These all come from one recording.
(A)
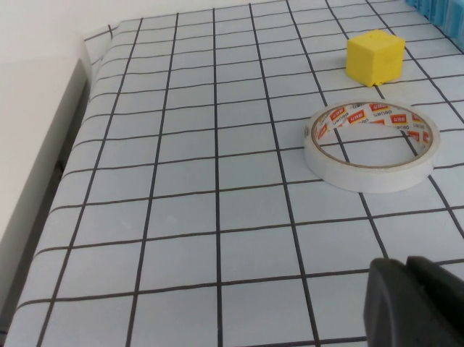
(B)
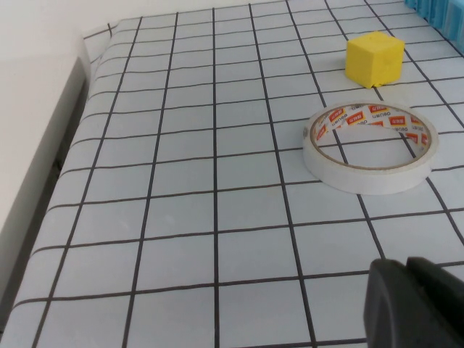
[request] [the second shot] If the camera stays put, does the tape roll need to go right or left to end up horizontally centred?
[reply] left
